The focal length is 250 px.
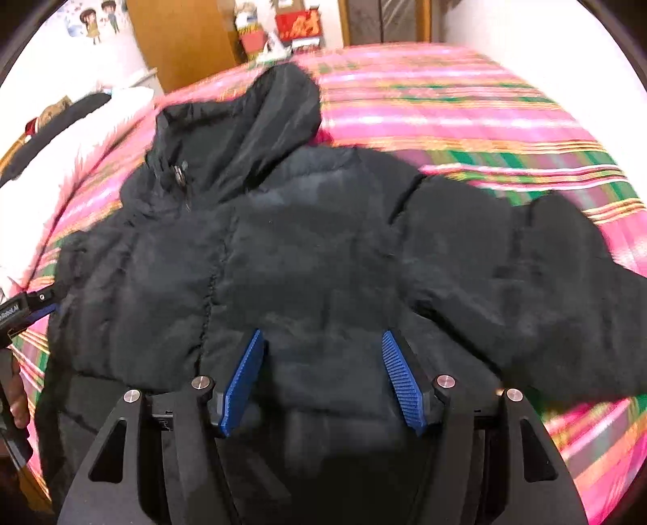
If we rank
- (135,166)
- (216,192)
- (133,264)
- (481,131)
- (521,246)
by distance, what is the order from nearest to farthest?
(521,246)
(133,264)
(216,192)
(481,131)
(135,166)

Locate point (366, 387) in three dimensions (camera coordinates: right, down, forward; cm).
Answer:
(2.2, 5.7, 10.9)

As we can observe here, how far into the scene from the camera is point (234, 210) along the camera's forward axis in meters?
0.191

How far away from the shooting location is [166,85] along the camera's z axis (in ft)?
4.563

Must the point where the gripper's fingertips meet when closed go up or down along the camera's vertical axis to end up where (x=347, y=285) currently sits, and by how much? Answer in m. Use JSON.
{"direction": "up", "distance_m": 0.028}

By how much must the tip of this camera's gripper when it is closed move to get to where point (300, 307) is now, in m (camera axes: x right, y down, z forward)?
(-0.012, -0.017, 0.007)

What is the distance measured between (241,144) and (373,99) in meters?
0.289

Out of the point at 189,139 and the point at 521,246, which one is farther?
the point at 189,139

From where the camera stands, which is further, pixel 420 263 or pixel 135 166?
pixel 135 166

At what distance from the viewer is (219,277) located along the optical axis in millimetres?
150

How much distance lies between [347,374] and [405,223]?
0.362 ft

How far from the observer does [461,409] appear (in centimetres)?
5.6

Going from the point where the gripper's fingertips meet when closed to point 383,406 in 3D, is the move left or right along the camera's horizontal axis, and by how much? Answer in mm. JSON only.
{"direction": "right", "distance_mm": 29}

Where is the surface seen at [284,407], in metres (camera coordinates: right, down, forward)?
(-0.018, 0.067, 0.108)

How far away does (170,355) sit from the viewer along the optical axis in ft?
0.403

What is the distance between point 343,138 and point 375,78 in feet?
1.022

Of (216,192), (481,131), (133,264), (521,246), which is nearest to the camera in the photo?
(521,246)

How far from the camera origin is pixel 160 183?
0.762 feet

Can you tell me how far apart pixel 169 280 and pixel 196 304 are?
32mm

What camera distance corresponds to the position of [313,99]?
0.211m

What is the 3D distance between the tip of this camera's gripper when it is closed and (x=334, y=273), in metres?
0.040

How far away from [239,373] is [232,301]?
0.234 feet

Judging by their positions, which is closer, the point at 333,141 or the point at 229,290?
the point at 229,290

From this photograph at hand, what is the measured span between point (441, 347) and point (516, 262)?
0.253 ft

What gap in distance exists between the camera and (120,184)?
36.6cm

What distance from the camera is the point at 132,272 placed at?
0.512ft

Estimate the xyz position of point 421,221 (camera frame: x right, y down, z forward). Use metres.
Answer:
(0.071, -0.035, 0.162)
